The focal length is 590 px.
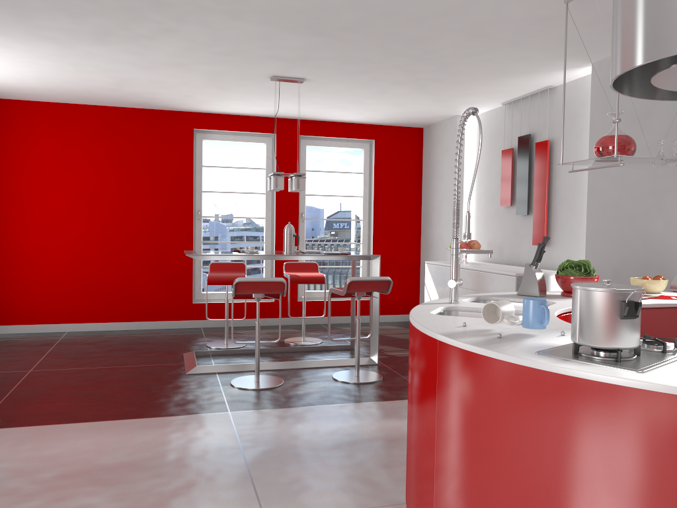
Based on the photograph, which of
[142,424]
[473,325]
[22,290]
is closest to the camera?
[473,325]

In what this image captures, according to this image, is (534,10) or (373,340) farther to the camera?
(373,340)

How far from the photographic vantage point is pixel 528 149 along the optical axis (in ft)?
19.1

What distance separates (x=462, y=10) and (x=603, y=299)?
8.63ft

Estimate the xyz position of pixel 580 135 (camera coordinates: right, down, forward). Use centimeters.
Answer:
(213, -105, 518)

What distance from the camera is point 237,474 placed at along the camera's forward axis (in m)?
2.92

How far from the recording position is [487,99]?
6.10m

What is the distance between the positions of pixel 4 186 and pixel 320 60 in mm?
4024

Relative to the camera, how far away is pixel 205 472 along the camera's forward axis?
9.64 feet

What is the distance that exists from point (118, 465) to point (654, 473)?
255 centimetres

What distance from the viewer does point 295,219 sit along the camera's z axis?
742 cm

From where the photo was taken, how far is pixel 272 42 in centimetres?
433

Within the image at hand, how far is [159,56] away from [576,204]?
3.78 metres

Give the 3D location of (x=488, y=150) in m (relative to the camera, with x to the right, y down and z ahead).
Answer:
(1.71, -1.17, 6.65)

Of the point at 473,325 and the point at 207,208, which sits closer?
the point at 473,325

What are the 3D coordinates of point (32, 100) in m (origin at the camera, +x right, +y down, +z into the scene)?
(-3.39, -1.71, 6.50)

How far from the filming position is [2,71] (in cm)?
528

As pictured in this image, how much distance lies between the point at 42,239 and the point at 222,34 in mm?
3777

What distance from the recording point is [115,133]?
6.79 metres

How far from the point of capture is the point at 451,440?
75.1 inches

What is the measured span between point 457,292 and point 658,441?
1.48m

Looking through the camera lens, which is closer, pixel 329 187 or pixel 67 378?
pixel 67 378

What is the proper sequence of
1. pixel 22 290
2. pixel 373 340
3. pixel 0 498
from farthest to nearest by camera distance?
pixel 22 290, pixel 373 340, pixel 0 498
